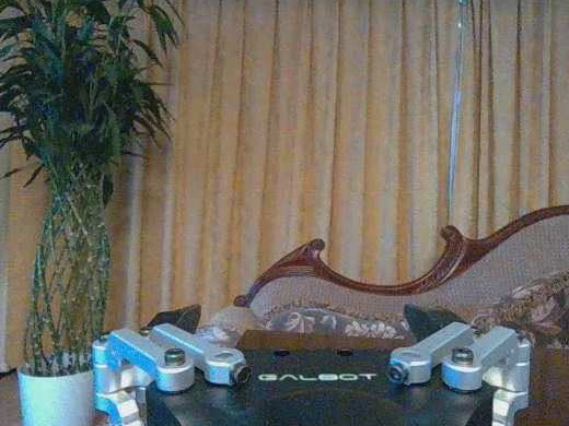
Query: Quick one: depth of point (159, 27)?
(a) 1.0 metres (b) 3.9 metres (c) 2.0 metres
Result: (c) 2.0 metres
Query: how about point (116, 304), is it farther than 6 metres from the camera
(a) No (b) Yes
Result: (a) No
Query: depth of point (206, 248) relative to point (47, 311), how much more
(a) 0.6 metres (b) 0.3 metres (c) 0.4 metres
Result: (a) 0.6 metres
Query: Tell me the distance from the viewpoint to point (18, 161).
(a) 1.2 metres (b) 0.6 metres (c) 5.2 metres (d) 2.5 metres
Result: (d) 2.5 metres
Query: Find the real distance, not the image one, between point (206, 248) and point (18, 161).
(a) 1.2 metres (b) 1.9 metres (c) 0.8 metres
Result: (a) 1.2 metres
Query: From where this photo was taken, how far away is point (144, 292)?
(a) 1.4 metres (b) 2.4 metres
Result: (b) 2.4 metres
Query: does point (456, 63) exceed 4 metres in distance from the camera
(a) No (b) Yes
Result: (a) No
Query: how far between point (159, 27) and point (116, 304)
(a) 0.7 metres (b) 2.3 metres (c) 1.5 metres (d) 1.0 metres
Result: (c) 1.5 metres
